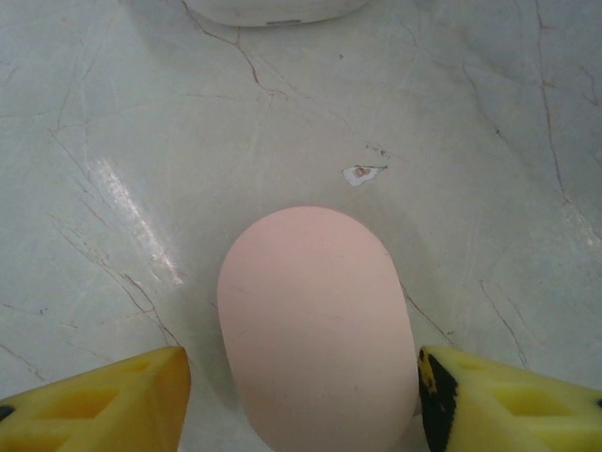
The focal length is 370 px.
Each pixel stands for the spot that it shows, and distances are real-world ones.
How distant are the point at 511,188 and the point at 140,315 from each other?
0.356ft

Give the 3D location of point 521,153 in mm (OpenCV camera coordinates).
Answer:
(60, -20, 98)

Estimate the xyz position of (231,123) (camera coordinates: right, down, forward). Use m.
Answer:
(-0.018, -0.028, 0.101)

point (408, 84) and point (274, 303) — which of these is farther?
point (408, 84)

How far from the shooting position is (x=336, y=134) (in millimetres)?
99

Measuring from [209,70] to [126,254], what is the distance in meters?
0.06

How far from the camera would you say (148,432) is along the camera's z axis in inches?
2.75

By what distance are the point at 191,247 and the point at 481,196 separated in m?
0.08

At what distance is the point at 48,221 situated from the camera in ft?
0.34

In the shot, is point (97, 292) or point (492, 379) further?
point (97, 292)

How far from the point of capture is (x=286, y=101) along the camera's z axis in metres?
0.10

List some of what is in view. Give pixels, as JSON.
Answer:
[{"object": "white case", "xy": [273, 8]}]

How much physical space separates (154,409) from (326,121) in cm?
7.9

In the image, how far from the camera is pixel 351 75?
9.8 centimetres

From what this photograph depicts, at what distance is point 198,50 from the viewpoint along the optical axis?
0.10 meters

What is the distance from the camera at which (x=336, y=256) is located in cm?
7.6

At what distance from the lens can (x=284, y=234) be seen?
3.01 inches
